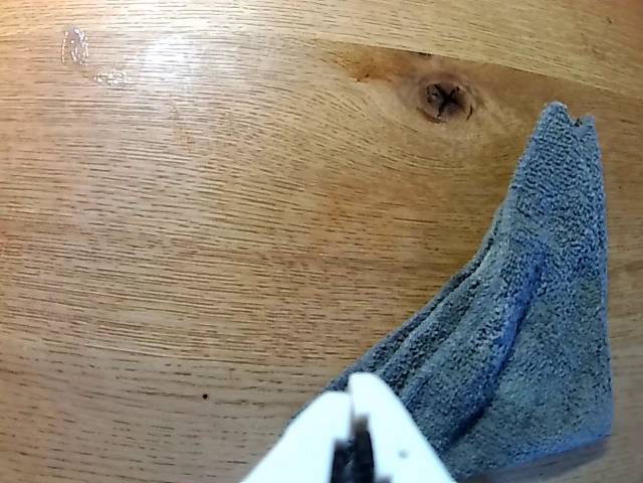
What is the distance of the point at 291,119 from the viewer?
0.133 metres

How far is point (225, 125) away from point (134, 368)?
0.073m

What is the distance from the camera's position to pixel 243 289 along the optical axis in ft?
0.386

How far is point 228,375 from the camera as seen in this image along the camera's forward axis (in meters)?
0.111

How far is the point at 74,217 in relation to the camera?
118 millimetres

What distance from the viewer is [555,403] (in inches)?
4.42

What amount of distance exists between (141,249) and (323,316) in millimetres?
52

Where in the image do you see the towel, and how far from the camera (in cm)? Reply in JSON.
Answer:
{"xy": [521, 342], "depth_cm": 11.7}

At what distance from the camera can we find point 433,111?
0.139 m

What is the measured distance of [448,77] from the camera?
14.3cm

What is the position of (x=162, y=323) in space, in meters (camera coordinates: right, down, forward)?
(-0.039, 0.025, 0.113)

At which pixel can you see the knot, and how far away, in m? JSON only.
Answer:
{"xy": [445, 97], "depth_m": 0.141}

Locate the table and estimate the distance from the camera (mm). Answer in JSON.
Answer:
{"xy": [201, 251], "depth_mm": 119}

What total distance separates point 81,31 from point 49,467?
0.144 metres

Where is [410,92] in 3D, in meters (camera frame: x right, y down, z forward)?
(0.032, -0.044, 0.140)

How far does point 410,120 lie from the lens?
137 millimetres

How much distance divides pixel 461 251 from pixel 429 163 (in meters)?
0.028
